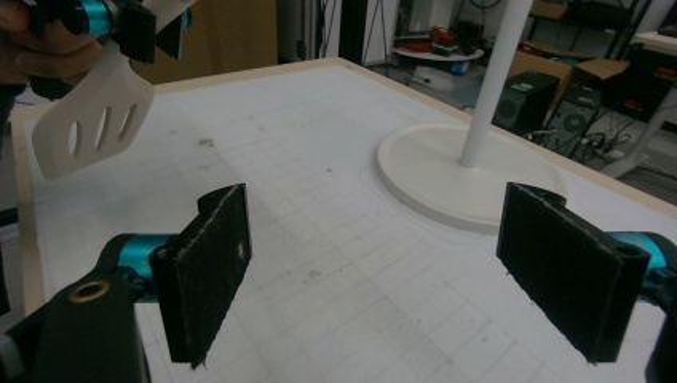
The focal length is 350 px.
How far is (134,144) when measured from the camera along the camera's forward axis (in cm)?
40.4

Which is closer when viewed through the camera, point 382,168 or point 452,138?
point 382,168

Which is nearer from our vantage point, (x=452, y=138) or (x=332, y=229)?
(x=332, y=229)

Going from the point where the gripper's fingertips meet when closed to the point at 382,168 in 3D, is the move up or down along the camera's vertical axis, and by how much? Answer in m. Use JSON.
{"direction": "up", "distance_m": 0.031}

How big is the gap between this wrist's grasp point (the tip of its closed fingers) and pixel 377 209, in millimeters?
223

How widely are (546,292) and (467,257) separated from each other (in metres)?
0.216

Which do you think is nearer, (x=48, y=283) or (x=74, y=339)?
(x=74, y=339)

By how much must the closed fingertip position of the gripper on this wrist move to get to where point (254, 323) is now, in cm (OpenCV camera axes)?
(-6.4, 8.1, 11.8)

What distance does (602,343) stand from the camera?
0.224 feet

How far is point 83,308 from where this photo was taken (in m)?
0.053

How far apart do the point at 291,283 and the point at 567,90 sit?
5.617ft

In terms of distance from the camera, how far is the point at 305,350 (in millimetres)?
218

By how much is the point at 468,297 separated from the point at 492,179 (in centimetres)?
15.8

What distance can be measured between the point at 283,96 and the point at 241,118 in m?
0.097

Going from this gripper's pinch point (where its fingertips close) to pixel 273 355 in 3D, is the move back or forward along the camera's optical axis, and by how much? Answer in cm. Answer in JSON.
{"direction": "forward", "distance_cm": 10.2}

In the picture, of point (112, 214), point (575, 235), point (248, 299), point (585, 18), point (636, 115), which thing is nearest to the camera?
point (575, 235)

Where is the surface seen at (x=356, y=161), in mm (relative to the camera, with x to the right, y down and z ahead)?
(21, -33, 400)

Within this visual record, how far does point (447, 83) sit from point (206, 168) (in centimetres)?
248.8

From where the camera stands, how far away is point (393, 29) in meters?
2.437

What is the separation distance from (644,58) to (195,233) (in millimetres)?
2606

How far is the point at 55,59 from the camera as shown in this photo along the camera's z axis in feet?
0.713

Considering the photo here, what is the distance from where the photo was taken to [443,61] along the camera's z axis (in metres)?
2.723

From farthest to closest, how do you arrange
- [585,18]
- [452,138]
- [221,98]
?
[585,18]
[221,98]
[452,138]

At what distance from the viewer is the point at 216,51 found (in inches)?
70.21

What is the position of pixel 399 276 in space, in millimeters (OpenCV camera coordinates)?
(48, 67, 270)

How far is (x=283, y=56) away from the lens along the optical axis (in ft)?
7.691

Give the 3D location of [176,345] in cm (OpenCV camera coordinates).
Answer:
(-3.0, 2.9, 6.4)
